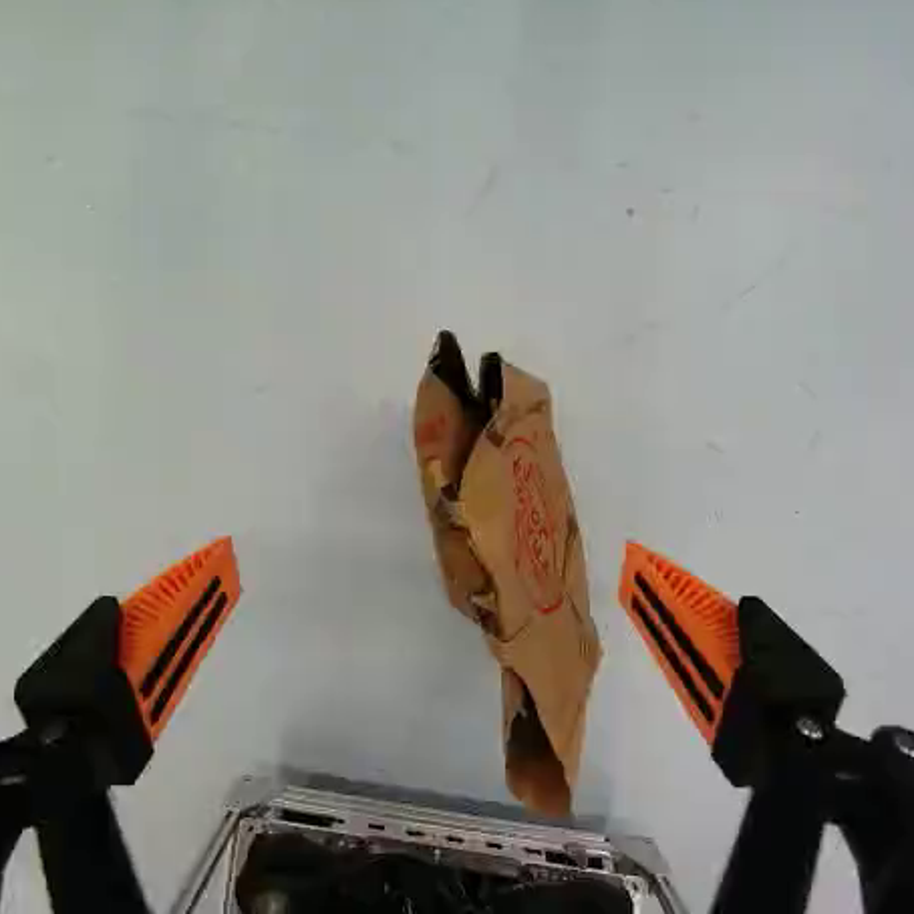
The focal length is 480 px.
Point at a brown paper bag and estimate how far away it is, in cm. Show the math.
Position in the image: (494, 486)
Opposite edges: (473, 388), (567, 810)
Size in the image = sqrt((567 - 473)^2 + (810 - 388)^2) = 432 px
Physical size: about 35.6 cm
Distance = focal length * physical size / size in the image = 480 * 35.6 / 432 = 39.6 cm
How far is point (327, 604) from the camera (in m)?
0.710
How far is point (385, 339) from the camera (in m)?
0.702
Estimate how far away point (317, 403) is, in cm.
70.9
